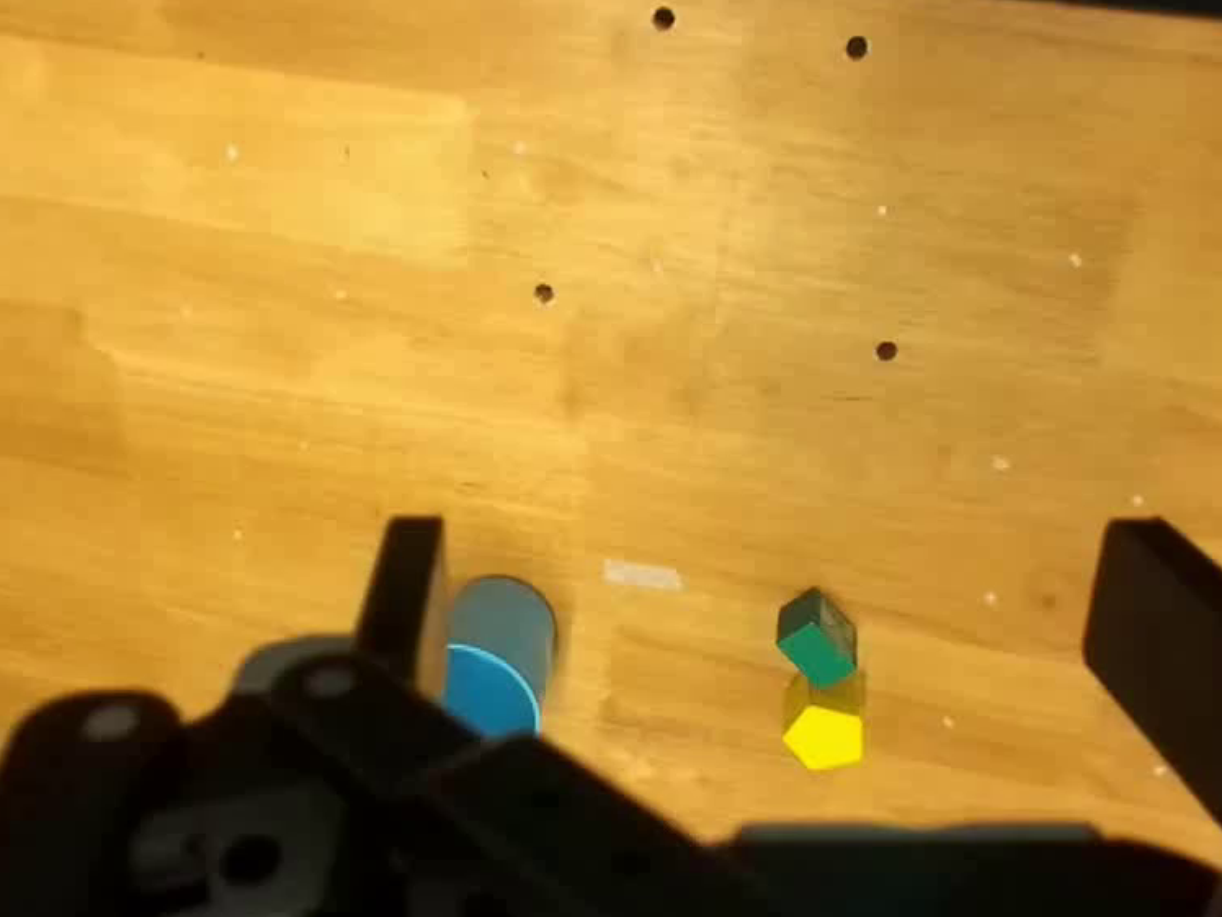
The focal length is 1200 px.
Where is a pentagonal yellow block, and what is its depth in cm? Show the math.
Position in the image: (824, 710)
Edges: (823, 688), (823, 769)
Size in pixels = 769 - 688 = 81 px
Real size ≈ 4.2 cm
Distance = focal length × real size / size in pixels = 1200 × 4.2 / 81 = 62.2 cm
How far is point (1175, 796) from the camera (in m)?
0.591
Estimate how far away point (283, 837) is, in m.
0.113
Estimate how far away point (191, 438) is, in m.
0.642
